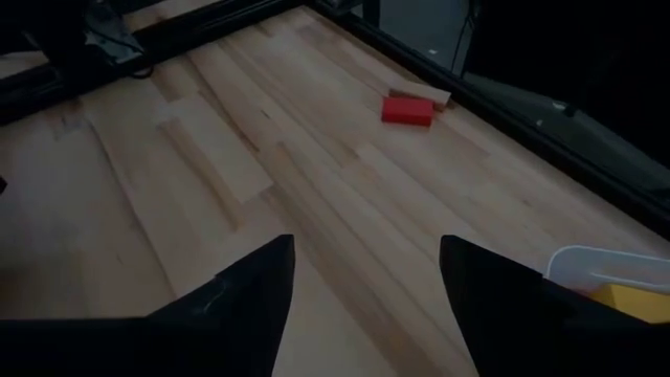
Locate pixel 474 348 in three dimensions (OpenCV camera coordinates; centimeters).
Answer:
(3.5, 4.0, 8.6)

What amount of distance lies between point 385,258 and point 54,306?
301 millimetres

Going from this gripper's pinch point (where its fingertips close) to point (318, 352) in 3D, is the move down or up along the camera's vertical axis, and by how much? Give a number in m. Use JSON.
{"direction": "down", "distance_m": 0.112}

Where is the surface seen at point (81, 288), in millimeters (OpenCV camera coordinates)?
(-236, 90, 310)

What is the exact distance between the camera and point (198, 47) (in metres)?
0.534

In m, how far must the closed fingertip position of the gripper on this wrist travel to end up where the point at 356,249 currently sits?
0.218

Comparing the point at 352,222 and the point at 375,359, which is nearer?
the point at 375,359

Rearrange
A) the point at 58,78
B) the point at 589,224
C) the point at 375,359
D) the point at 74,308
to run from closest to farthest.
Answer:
the point at 375,359
the point at 74,308
the point at 589,224
the point at 58,78

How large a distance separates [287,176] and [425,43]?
194.6 cm

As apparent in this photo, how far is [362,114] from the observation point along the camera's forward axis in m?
0.433

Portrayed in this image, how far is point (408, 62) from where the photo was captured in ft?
1.567

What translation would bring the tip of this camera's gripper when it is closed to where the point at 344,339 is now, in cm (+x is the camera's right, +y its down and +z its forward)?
(-0.5, 10.4, 16.9)

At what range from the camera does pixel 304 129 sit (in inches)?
16.57

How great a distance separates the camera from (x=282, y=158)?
0.393 meters

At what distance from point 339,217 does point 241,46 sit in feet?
1.141

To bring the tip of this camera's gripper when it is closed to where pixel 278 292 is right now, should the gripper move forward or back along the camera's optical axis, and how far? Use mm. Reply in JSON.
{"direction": "back", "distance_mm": 22}

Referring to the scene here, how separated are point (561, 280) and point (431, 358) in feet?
0.376

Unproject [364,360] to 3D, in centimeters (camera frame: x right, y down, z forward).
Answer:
(2.1, 13.5, 26.8)

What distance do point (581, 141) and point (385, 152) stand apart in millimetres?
1562

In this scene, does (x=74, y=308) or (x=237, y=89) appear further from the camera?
(x=237, y=89)

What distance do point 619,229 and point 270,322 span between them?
0.381 m

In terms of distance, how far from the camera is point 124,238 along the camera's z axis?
13.37 inches

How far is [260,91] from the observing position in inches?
18.34

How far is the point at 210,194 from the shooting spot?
367 mm

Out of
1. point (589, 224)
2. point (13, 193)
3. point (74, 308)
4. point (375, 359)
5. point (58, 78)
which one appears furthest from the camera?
point (58, 78)

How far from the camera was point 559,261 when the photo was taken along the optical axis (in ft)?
0.769

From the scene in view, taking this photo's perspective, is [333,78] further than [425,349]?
Yes
